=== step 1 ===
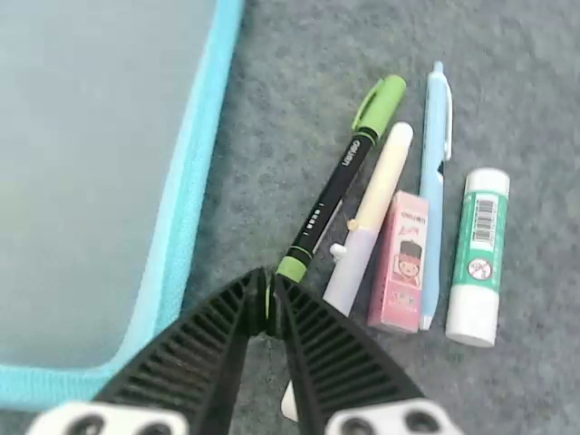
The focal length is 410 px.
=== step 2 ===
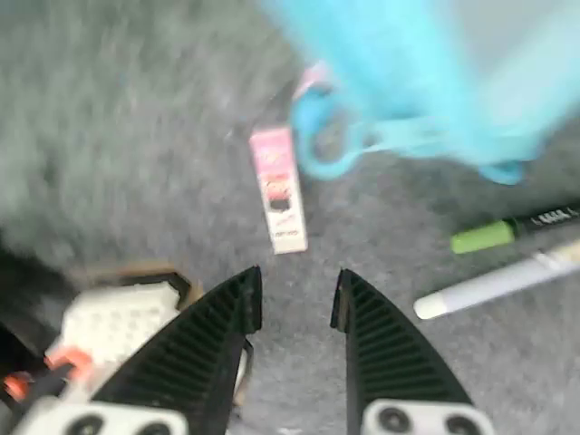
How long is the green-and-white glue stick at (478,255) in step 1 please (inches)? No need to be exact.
3 inches

